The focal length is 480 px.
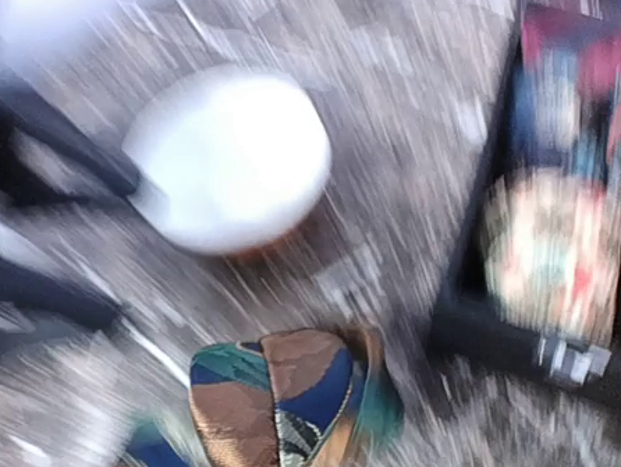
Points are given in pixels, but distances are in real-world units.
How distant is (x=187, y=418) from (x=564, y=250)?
0.722 feet

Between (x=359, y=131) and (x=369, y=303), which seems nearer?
(x=369, y=303)

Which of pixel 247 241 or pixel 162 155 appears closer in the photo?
pixel 247 241

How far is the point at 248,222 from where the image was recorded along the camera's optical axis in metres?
0.248

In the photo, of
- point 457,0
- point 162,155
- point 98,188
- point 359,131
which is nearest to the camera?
point 98,188

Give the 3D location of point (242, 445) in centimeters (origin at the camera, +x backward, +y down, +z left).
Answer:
(-8.2, 3.9, 1.2)

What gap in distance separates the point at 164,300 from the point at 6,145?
17.5 centimetres

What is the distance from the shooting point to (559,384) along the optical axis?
201 millimetres

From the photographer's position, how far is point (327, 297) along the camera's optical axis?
280 millimetres

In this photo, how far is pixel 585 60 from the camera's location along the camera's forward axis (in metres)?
0.230

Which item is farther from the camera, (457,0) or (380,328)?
(457,0)

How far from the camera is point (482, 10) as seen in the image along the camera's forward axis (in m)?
0.387

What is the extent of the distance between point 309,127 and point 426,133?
0.319 feet

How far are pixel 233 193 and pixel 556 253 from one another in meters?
0.169

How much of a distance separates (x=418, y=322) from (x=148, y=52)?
1.218 feet

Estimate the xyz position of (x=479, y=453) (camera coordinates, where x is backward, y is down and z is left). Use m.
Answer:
(-0.221, 0.113, -0.091)

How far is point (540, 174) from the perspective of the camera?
0.696 feet

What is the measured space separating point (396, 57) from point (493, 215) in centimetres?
19.6

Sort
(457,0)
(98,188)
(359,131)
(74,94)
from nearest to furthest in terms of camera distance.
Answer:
1. (98,188)
2. (359,131)
3. (457,0)
4. (74,94)

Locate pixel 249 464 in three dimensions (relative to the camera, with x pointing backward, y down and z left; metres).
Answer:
(-0.079, 0.042, 0.011)

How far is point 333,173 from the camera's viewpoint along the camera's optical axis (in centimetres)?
32.4

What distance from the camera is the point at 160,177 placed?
0.281m

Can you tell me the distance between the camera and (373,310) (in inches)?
10.70
